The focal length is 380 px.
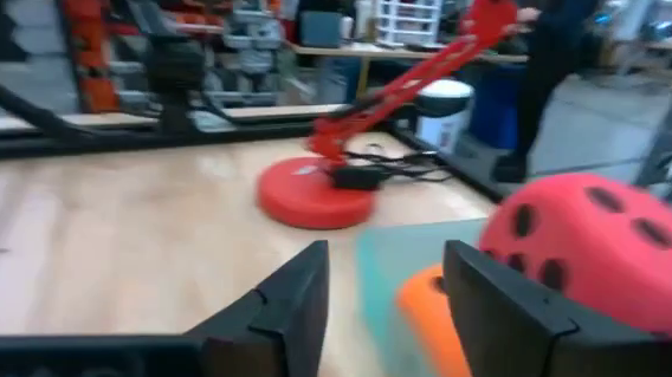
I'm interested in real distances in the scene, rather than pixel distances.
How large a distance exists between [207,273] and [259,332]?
31.3cm

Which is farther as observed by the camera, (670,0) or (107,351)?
(670,0)

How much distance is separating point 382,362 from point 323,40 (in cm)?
196.0

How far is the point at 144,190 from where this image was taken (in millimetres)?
473

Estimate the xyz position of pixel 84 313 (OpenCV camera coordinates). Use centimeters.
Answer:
(-19.2, 9.6, 30.0)

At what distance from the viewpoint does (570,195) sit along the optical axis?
16.4 centimetres

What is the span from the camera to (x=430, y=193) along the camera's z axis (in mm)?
521

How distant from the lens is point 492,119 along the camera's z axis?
307.8 cm

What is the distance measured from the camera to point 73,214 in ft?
1.367

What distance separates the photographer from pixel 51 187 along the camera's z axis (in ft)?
1.529

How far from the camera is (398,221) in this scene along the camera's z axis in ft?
1.486

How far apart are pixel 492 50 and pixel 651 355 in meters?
2.964

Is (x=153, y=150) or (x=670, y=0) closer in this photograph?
(x=153, y=150)

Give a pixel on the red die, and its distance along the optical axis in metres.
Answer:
(608, 254), 0.138 metres

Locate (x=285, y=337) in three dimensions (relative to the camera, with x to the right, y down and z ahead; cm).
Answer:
(-0.8, 2.4, 6.2)

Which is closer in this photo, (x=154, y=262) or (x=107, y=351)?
(x=107, y=351)

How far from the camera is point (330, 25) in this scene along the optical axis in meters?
2.003

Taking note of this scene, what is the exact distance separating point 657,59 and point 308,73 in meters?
4.403
